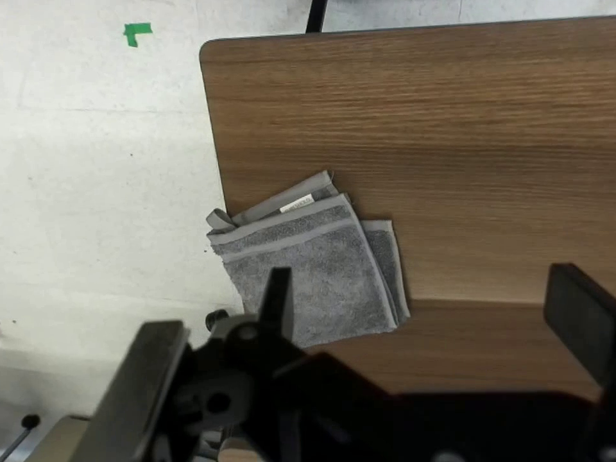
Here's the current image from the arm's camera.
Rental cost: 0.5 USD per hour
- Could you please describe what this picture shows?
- A grey towel lies at the edge of a brown wood-grain tabletop above a pale floor, with dark gripper parts in the foreground.
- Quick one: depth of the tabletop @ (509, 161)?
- It's roughly 41.4 centimetres from the lens.
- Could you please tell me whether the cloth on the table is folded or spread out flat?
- Folded
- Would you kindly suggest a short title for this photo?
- Grey Towel on a Wooden Tabletop
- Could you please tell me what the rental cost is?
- The rental cost is 0.5 USD per hour.
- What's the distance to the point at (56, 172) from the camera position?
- 133.8 centimetres or so.
